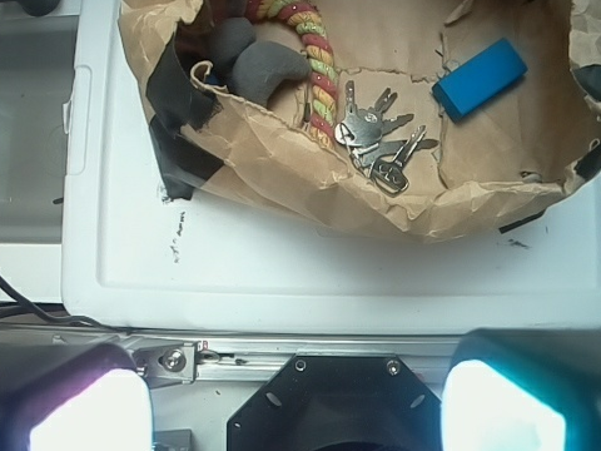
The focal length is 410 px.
Lengthwise, the blue rectangular block comes in at around six centimetres.
A gripper closing on the blue rectangular block needs an opening of about three centimetres.
